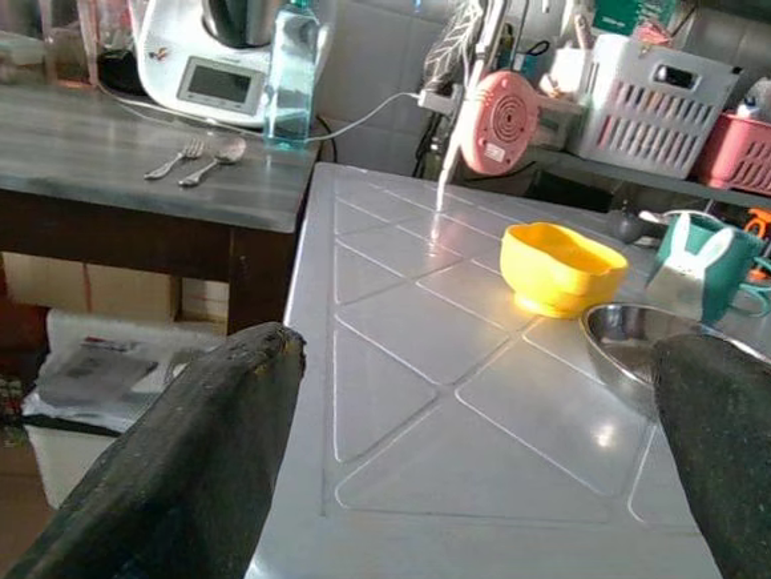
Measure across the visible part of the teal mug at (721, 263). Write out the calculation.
Real size ~ 8.6 cm
Endpoints: (701, 320), (734, 227)
Size in pixels = sqrt((734 - 701)**2 + (320 - 227)**2) = 99 px
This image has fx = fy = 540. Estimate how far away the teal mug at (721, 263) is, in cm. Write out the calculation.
Depth = focal length * real size / size in pixels = 540 * 8.6 / 99 = 46.9 cm
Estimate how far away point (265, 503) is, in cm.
8.4
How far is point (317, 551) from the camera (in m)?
0.19
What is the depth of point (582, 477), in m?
0.27
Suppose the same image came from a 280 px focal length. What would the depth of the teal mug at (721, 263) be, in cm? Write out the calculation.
Depth = focal length * real size / size in pixels = 280 * 8.6 / 99 = 24.3 cm
